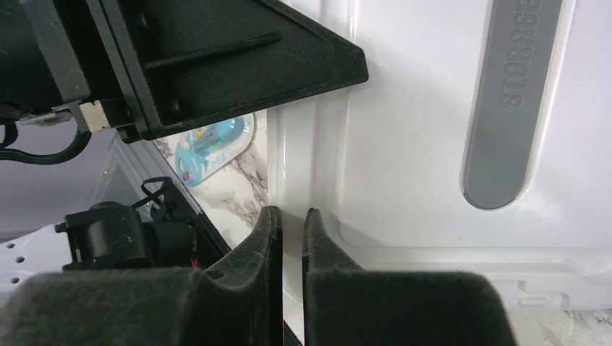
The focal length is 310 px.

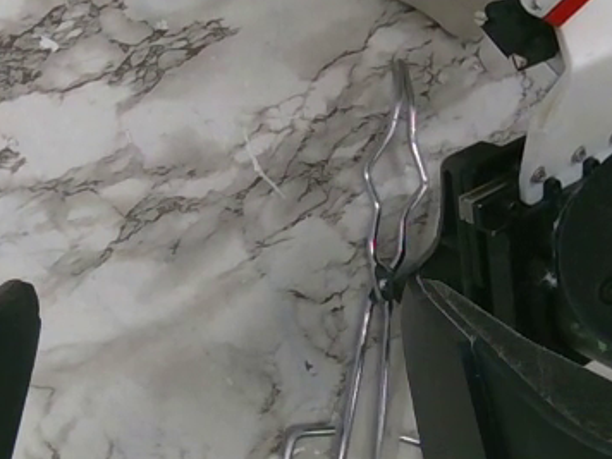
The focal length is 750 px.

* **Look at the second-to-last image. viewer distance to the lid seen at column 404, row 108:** 16.7 centimeters
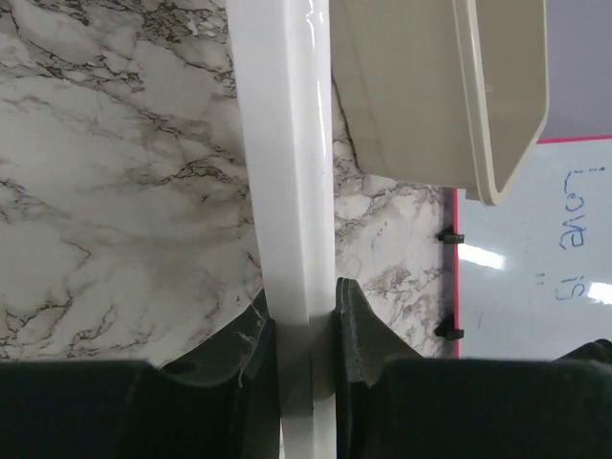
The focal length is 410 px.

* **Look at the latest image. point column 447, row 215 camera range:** 62.6 centimeters
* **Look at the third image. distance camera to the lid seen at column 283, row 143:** 8.7 centimeters
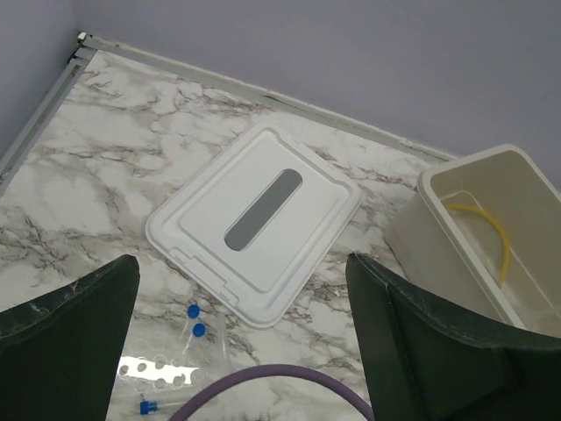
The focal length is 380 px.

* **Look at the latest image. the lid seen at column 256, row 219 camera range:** 53.4 centimeters
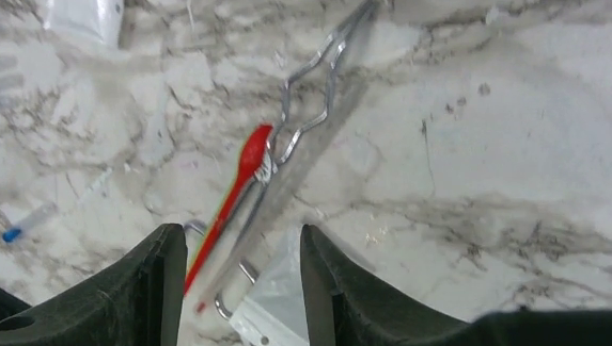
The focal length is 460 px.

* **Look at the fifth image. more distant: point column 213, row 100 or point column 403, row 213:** Point column 213, row 100
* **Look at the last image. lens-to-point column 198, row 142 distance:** 33.1 centimeters
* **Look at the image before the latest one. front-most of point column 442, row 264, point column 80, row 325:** Point column 80, row 325
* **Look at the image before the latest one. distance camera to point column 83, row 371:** 9.7 centimeters
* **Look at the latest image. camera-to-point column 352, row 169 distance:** 28.5 centimeters
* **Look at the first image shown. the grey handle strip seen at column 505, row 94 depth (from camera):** 16.5 centimeters
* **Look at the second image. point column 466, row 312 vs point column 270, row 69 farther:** Point column 270, row 69
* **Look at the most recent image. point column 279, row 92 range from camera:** 29.8 centimeters
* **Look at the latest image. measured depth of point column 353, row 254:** 29.2 centimeters
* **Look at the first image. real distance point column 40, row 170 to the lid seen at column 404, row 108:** 63.1 centimeters
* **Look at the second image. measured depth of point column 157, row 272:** 34.4 centimeters
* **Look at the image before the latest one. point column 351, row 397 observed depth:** 46.3 centimeters
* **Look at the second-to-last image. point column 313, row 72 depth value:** 64.7 centimeters
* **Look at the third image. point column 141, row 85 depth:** 25.6 centimeters
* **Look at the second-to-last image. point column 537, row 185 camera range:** 55.4 centimeters
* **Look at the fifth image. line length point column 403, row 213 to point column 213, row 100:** 14.8 centimeters
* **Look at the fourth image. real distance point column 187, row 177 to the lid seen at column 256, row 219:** 12.1 centimeters
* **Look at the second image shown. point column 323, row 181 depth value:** 37.6 centimeters
